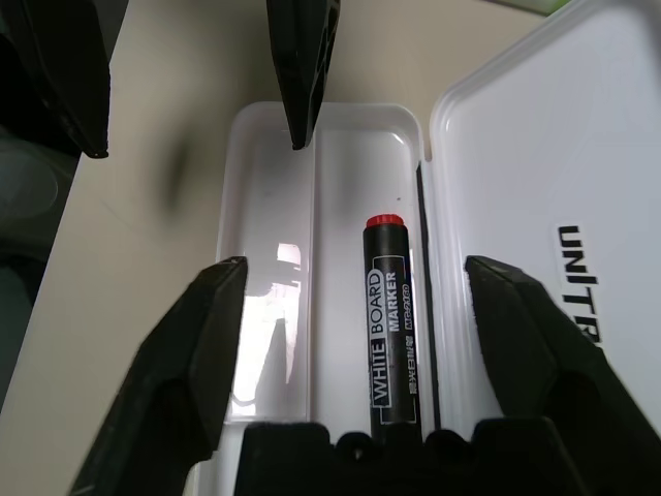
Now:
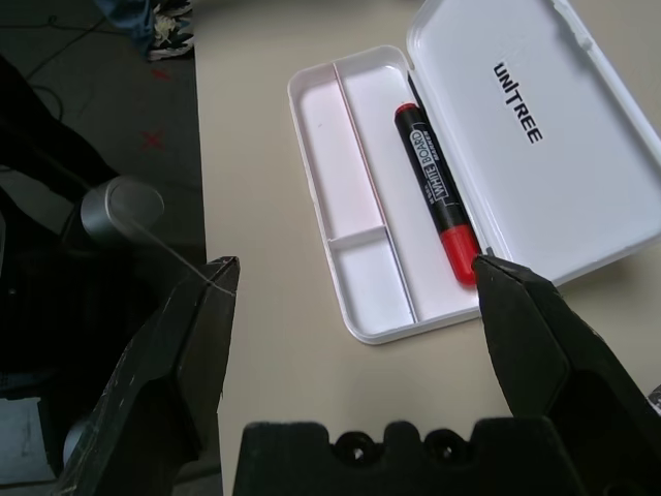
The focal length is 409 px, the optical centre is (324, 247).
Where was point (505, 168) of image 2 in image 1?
hidden
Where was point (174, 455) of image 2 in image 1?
on the gripper
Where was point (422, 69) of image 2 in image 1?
[443, 167]
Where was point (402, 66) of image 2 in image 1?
[414, 147]
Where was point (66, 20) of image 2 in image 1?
out of view
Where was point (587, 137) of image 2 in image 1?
out of view
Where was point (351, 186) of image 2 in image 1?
[281, 315]
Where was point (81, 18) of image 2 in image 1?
out of view
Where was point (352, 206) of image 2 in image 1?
[272, 349]
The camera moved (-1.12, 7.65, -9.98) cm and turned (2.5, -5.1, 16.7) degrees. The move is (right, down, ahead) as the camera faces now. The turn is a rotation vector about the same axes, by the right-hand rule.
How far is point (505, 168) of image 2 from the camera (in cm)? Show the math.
In image 1: hidden, so can't triangulate
Depth ≈ 21.9 cm
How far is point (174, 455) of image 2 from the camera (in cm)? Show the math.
In image 1: it moves with the camera, so can't triangulate
Depth ≈ 8.1 cm
